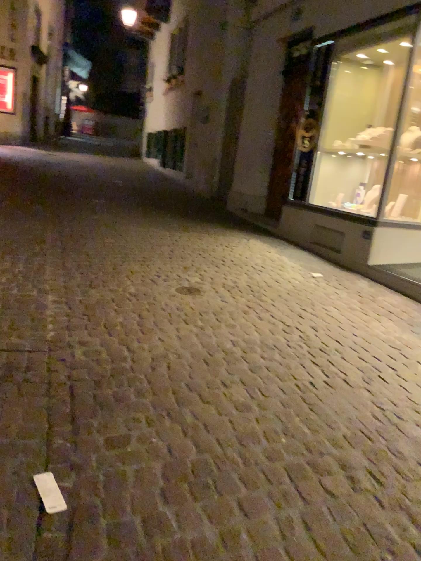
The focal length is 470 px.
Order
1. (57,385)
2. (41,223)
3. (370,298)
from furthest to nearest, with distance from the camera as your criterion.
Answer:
(41,223) > (370,298) > (57,385)

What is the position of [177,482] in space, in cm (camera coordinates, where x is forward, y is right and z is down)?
(167, -11, 74)

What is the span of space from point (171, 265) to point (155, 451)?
2449 mm

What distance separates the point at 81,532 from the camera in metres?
1.46

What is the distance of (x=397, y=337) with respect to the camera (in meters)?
3.09

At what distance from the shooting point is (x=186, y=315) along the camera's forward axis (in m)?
3.09

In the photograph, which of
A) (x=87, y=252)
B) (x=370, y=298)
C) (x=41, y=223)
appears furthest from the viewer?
(x=41, y=223)

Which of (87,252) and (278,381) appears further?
(87,252)

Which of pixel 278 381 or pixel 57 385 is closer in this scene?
pixel 57 385

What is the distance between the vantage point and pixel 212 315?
3145 mm

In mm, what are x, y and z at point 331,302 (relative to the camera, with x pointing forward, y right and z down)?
(3627, 942, 218)

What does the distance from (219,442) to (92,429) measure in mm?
520

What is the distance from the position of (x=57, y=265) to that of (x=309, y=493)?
2788mm

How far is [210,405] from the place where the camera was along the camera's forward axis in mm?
2133

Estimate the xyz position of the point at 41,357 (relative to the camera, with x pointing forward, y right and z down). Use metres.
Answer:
(2.38, -0.86, 0.42)

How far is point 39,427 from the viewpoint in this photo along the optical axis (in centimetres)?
188

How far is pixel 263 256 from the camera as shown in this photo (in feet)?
15.6

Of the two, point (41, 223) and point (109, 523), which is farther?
point (41, 223)

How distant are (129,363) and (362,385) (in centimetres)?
121

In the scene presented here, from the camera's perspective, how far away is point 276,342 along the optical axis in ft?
9.35

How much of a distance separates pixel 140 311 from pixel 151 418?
1.16 metres

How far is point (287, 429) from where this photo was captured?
6.57 feet

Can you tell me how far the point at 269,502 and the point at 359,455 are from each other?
1.57ft
